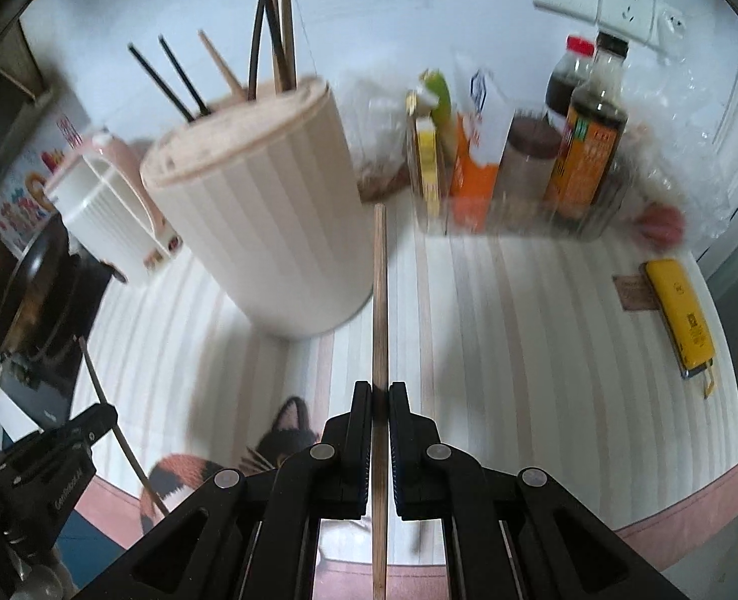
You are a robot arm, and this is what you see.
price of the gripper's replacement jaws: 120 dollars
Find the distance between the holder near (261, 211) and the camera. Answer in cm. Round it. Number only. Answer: 16
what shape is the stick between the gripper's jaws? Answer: long, thin and straight
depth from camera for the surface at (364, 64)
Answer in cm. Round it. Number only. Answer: 29
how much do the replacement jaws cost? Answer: the replacement jaws cost 120 dollars.
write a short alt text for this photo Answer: a robot gripper holds a thin wooden stick over a striped tablecloth cluttered with kitchen items.
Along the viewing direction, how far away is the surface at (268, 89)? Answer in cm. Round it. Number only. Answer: 19
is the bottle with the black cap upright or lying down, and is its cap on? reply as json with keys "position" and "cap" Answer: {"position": "upright", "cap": "on"}
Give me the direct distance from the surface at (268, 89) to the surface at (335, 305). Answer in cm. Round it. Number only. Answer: 19
